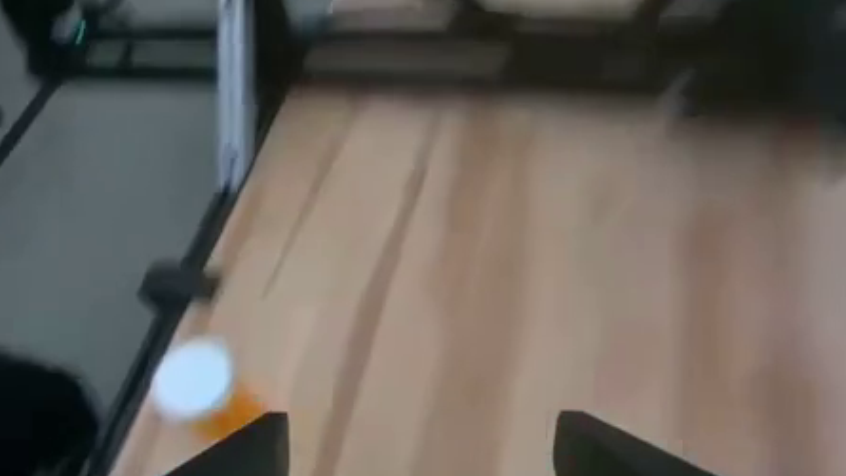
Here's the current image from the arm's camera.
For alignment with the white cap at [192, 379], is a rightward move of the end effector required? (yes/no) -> no
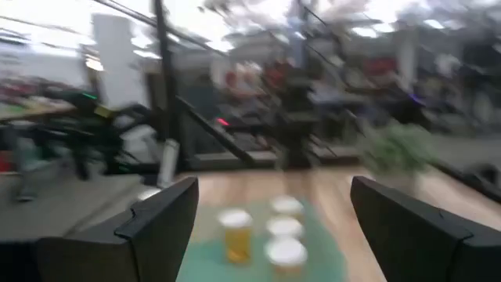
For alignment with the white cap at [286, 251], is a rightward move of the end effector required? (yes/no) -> yes
